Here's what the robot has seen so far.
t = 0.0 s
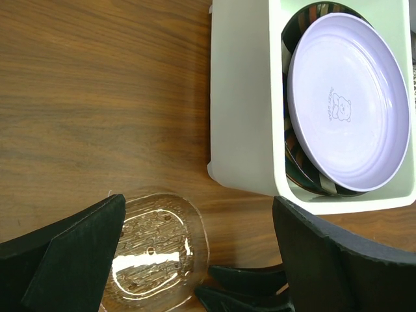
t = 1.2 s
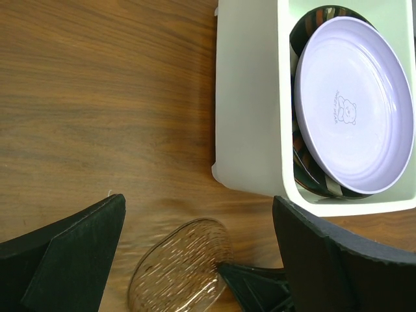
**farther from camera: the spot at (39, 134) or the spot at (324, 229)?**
The spot at (39, 134).

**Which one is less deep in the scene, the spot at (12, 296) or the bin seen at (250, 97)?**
The spot at (12, 296).

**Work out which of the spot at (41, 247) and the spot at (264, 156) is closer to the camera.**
The spot at (41, 247).

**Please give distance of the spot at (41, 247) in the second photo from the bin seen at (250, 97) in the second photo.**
9in.

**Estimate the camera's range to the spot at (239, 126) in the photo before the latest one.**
11in.

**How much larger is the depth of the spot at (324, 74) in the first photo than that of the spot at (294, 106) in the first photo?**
2in.

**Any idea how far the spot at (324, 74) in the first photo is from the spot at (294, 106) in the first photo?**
3in.

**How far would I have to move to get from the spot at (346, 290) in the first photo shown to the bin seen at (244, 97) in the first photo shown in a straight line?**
9in.

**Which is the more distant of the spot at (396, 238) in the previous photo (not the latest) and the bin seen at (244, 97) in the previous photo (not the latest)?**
The spot at (396, 238) in the previous photo (not the latest).

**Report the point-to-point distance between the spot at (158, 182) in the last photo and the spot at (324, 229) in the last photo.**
10in.

